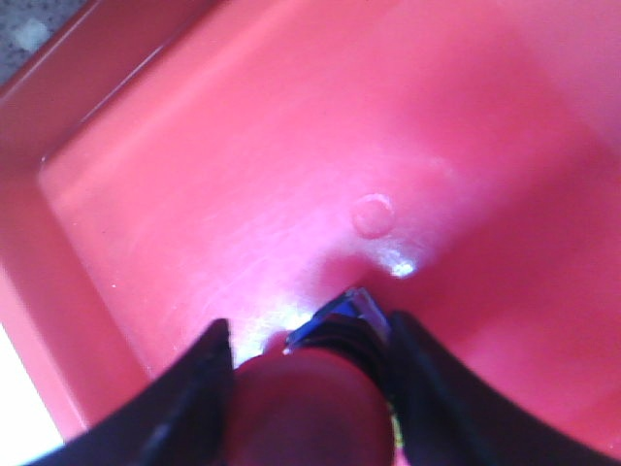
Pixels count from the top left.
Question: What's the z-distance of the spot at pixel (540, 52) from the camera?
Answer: I'd say 0.158 meters.

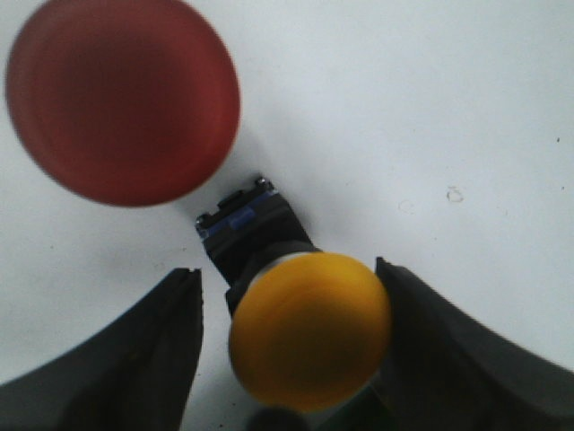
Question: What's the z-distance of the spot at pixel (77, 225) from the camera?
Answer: I'd say 0.151 meters.

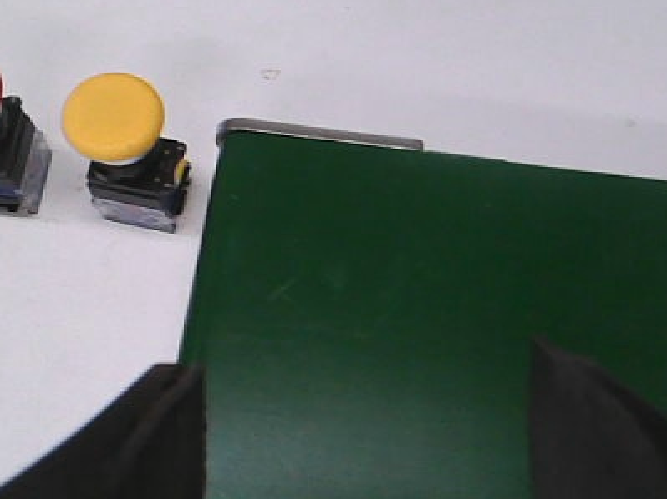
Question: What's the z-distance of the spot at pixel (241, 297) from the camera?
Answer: I'd say 0.294 meters.

